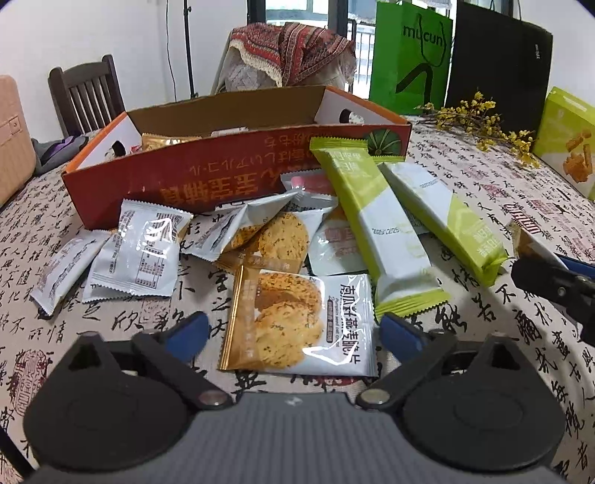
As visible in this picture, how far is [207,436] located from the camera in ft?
0.147

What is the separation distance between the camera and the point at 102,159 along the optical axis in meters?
0.236

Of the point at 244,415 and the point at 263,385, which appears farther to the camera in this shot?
the point at 263,385

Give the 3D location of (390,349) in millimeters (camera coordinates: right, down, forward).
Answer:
(46, 49, 122)

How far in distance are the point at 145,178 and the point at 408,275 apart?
0.682 ft

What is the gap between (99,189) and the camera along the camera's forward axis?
0.617ft

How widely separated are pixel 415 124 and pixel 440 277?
0.432 m

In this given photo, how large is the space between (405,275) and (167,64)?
6.402ft

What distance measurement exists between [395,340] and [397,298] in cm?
4.7

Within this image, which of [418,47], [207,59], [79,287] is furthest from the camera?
[207,59]

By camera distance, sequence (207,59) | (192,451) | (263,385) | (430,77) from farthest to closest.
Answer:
(207,59) → (430,77) → (263,385) → (192,451)

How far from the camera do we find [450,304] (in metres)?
0.164

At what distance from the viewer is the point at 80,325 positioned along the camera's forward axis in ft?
0.476

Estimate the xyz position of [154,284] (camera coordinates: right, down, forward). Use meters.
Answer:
(-0.096, 0.025, 0.171)

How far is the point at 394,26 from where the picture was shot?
41.0 centimetres

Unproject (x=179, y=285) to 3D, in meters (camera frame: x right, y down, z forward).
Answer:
(-0.080, 0.026, 0.178)

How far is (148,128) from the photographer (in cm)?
35.8

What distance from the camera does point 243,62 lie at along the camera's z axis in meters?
0.925

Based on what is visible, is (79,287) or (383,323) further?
(79,287)

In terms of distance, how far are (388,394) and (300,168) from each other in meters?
0.206

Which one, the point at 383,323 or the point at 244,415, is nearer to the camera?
the point at 244,415

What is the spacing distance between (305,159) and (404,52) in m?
0.442

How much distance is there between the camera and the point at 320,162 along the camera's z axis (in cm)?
21.4
